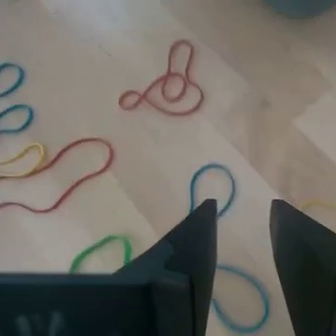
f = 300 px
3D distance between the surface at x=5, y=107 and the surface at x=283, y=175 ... 290 millimetres
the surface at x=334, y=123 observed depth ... 214 millimetres
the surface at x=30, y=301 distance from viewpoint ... 37 millimetres
